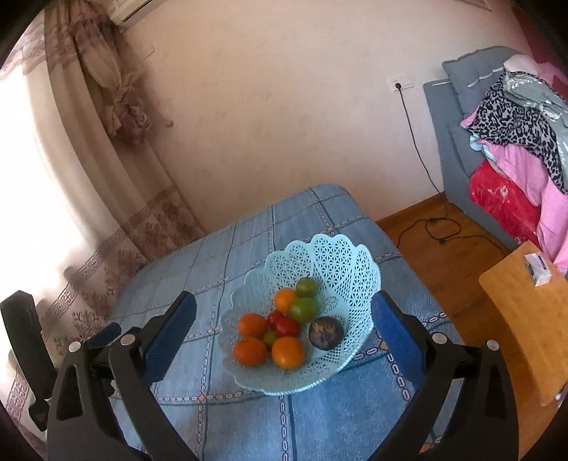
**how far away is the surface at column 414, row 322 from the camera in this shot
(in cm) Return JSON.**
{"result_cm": 7.4}

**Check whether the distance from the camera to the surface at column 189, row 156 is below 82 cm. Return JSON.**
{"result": false}

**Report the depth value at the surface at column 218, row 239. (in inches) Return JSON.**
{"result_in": 25.4}

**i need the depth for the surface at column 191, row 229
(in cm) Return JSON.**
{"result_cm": 134.5}

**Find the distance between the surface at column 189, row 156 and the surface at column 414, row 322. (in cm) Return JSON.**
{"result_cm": 135.1}

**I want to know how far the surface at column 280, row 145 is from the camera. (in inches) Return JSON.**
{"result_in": 45.9}

